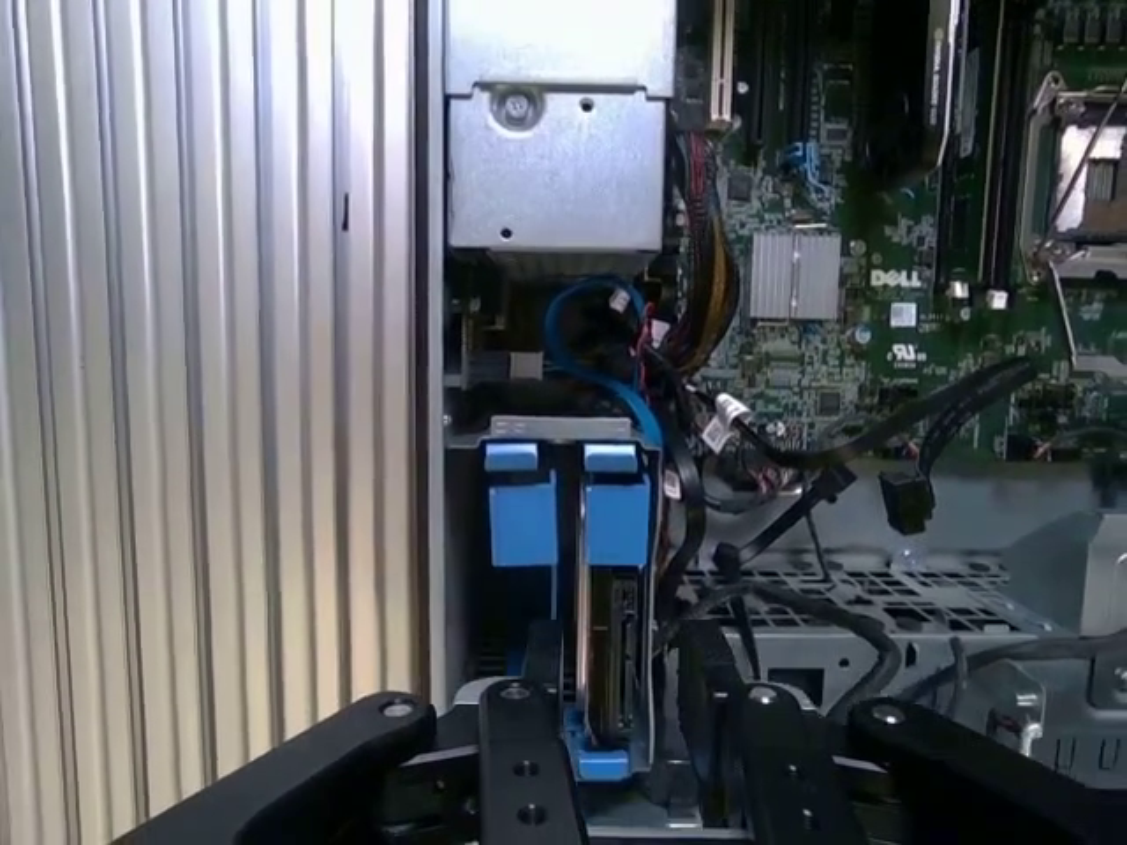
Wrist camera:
<question>Which way, right or left, should you tell someone standing in front of the camera and facing it to turn so the black plug is straight ahead?</question>
<answer>left</answer>
<question>Does the black plug sit sideways between the disk and the image's left edge?</question>
<answer>no</answer>
